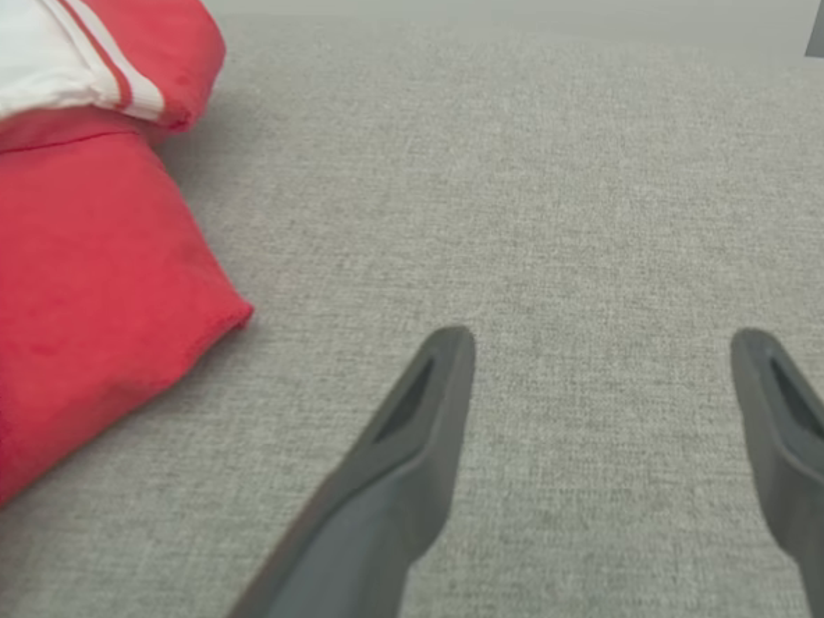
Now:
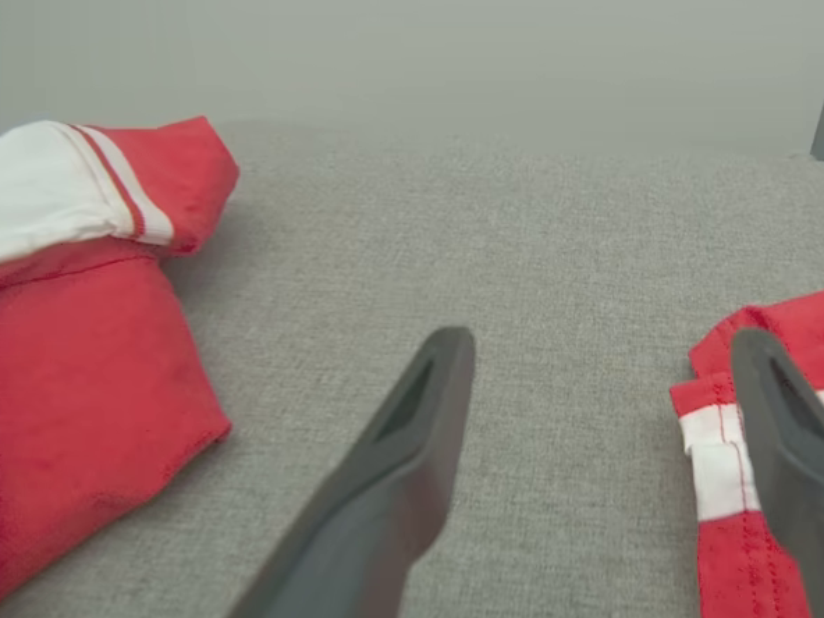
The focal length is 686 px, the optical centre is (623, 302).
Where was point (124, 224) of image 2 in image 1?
[109, 91]
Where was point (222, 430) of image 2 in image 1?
[242, 314]
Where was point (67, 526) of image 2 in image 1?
[78, 417]
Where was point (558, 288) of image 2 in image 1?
[588, 172]
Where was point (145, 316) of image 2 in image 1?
[141, 193]
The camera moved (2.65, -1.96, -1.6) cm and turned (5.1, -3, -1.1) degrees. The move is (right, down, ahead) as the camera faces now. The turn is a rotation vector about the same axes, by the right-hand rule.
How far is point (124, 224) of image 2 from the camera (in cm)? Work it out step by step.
In image 1: (109, 91)
Lens distortion: too large to triangulate
Estimated depth: about 21.4 cm
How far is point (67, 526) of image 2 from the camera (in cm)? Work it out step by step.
In image 1: (78, 417)
Lens distortion: too large to triangulate
Estimated depth: about 16.5 cm
